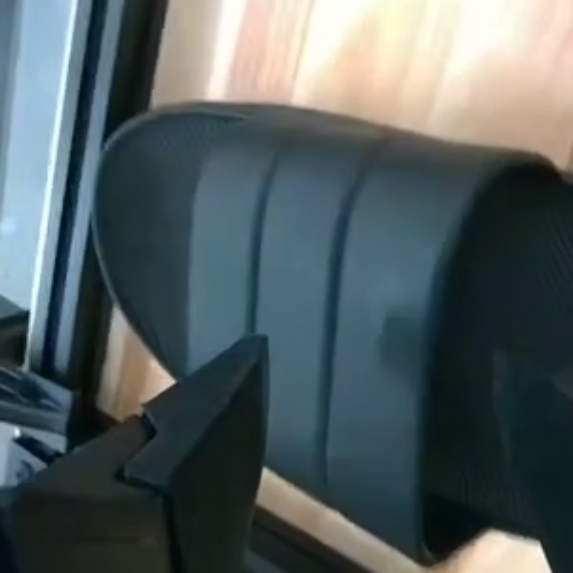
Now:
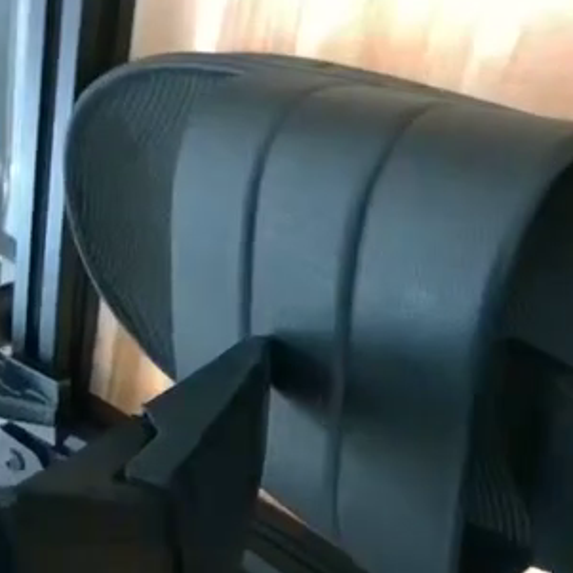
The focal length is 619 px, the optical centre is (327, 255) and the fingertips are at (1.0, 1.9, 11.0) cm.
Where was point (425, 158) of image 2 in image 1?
[396, 173]
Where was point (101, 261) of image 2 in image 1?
[123, 279]
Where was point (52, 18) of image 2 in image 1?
[88, 69]
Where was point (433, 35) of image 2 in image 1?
[404, 88]
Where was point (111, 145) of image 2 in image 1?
[137, 179]
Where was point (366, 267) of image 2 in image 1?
[347, 270]
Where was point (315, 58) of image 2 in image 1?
[307, 106]
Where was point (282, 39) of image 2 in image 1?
[281, 89]
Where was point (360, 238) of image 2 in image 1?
[343, 245]
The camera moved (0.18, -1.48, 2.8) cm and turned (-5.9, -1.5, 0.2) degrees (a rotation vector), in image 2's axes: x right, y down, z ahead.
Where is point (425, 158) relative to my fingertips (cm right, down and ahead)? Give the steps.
In image 1: (396, 173)
Lens distortion: small
Corrected for the turn = (396, 173) rotated by (5.9, 1.5, -0.2) degrees = (414, 106)
Parallax in y = 106 − 158 = -52 px
Pixels from centre = 106 − 255 = -149 px
Depth = (focal length × move down − pixels from centre × move ahead) / parallax = (619 × (-1.48) − (-149) × 2.8) / (-52) = (-916.12 − (-417.2)) / (-52) = -498.92 / (-52) = 9.6 cm
Right of the camera = (x − centre x) × depth / focal length = (425 − 327) × 9.6 / 619 = 1.5 cm
Down from the camera = (y − centre y) × depth / focal length = (158 − 255) × 9.6 / 619 = -1.5 cm
Offset = (right, down, depth) − fingertips = (1.5, -1.5, 9.6) − (1.0, 1.9, 11.0) = (0.5, -3.4, -1.4) cm
Is that point where the fingertips would close? no
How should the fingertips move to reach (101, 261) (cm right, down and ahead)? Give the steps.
In image 1: (123, 279)
Lens distortion: small
Corrected for the turn = (123, 279) rotated by (5.9, 1.5, -0.2) degrees = (141, 216)
Parallax in y = 216 − 261 = -45 px
Pixels from centre = 216 − 255 = -39 px
Depth = (focal length × move down − pixels from centre × move ahead) / parallax = (619 × (-1.48) − (-39) × 2.8) / (-45) = (-916.12 − (-109.2)) / (-45) = -806.92 / (-45) = 17.9 cm
Right of the camera = (x − centre x) × depth / focal length = (101 − 327) × 17.9 / 619 = -6.5 cm
Down from the camera = (y − centre y) × depth / focal length = (261 − 255) × 17.9 / 619 = 0.2 cm
Offset = (right, down, depth) − fingertips = (-6.5, 0.2, 17.9) − (1.0, 1.9, 11.0) = (-7.5, -1.7, 6.9) cm
Is that point where the fingertips would close? no
